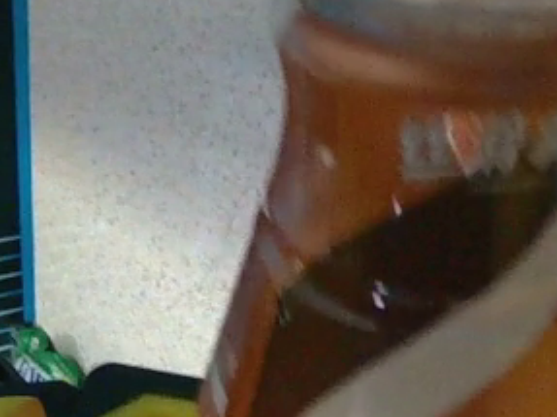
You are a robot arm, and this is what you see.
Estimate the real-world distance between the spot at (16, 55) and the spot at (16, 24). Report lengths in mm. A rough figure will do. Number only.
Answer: 26
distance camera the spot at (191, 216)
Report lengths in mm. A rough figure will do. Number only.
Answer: 443
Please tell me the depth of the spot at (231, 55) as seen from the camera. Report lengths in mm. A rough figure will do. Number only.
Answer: 385
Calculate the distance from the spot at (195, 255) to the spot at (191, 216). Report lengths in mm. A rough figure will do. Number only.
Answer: 23
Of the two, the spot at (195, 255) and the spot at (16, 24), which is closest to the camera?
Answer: spot at (195, 255)
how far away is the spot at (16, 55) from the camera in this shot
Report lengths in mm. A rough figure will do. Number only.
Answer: 671
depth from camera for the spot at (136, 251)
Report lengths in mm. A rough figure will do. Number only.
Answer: 511
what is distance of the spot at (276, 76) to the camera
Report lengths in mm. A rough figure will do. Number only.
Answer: 356
